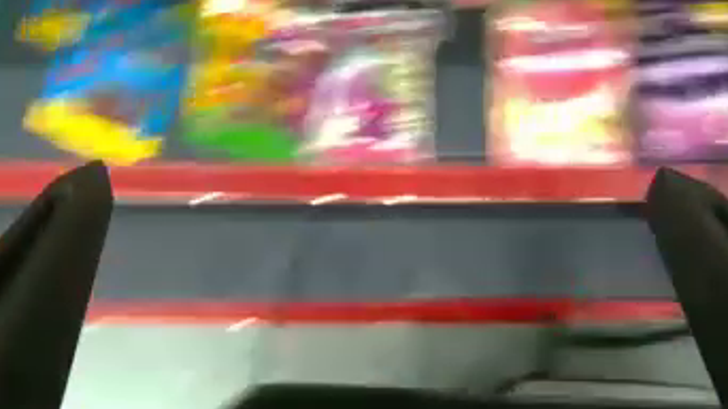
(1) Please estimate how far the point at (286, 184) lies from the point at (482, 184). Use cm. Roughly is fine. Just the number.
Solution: 18
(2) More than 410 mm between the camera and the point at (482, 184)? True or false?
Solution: true
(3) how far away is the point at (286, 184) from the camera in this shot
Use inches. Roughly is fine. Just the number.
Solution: 25
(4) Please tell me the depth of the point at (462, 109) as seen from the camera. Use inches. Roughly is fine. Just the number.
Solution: 26
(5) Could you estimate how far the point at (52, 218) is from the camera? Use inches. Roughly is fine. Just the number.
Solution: 4
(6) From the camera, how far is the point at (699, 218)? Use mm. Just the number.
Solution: 111
